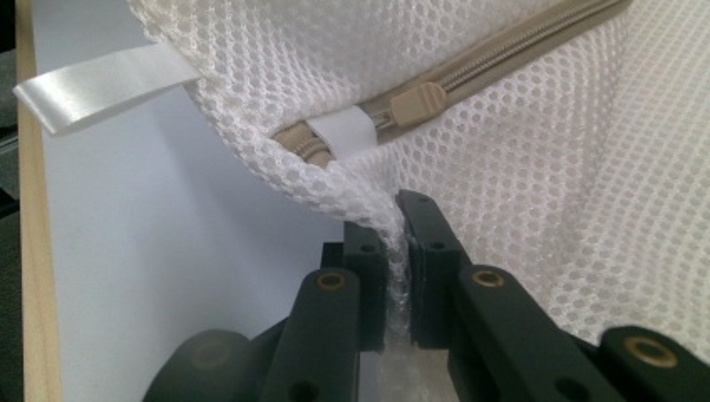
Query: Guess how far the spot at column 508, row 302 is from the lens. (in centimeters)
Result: 6.3cm
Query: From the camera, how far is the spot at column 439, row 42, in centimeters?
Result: 13.5cm
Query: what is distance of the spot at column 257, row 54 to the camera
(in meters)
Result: 0.095m
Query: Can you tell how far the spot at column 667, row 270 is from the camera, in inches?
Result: 4.4in
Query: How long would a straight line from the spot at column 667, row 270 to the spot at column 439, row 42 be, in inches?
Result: 4.2in
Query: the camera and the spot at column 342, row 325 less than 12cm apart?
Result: Yes
